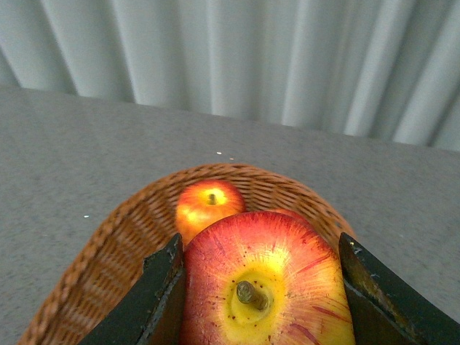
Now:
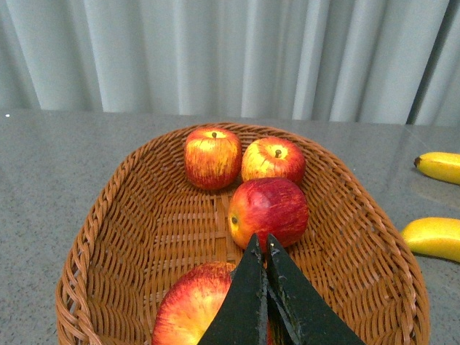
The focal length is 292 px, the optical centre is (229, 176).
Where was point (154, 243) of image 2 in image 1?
hidden
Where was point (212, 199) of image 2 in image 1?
hidden
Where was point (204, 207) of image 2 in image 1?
hidden
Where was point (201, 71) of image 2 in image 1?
[239, 69]
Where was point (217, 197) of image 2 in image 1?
hidden
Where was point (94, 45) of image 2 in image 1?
[123, 35]
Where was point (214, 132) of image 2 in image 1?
[212, 193]
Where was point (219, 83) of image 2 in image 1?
[261, 82]
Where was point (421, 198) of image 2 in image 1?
out of view
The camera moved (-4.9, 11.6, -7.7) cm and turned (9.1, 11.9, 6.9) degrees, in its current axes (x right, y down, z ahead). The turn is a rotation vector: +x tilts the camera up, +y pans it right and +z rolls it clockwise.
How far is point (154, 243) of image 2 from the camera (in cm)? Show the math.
Match in image 1: hidden, so can't triangulate
Depth by eye ~ 28.5 cm
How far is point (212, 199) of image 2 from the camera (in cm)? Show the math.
Match in image 1: hidden, so can't triangulate
Depth by eye ~ 34.3 cm
